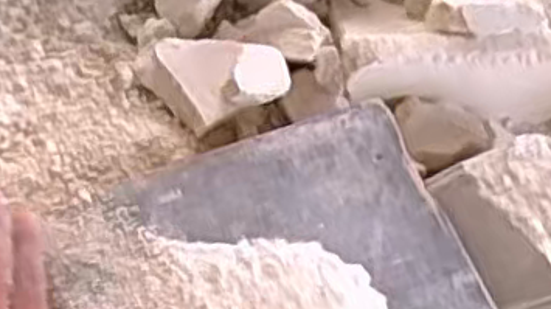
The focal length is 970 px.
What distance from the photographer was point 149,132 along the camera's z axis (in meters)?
0.652

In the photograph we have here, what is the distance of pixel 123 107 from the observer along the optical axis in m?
0.666

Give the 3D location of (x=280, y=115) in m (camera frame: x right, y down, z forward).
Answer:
(0.003, -0.028, 0.705)

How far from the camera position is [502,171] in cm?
64.6

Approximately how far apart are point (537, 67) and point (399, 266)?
0.184 meters

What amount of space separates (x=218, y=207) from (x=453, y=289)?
0.502ft

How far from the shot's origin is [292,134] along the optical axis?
64.3cm

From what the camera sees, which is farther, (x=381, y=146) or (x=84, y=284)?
(x=381, y=146)

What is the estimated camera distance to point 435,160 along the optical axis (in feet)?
2.253

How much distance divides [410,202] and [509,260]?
11.1 cm

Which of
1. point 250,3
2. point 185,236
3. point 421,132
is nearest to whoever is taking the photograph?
point 185,236

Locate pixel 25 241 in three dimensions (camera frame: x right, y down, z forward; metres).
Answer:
(-0.148, 0.052, 0.567)

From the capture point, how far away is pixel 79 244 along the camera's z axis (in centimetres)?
59.0

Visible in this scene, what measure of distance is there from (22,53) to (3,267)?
19.2cm

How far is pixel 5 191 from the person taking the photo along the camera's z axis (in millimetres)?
597

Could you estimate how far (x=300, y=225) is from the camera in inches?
24.44

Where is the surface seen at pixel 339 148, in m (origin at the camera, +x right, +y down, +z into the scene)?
(0.041, -0.004, 0.645)

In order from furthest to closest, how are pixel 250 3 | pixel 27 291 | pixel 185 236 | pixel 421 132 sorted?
pixel 250 3 → pixel 421 132 → pixel 185 236 → pixel 27 291

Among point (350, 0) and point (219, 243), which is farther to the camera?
point (350, 0)

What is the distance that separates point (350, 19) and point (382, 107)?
0.104 m

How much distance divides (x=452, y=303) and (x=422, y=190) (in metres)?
0.076

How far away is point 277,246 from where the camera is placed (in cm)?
61.0
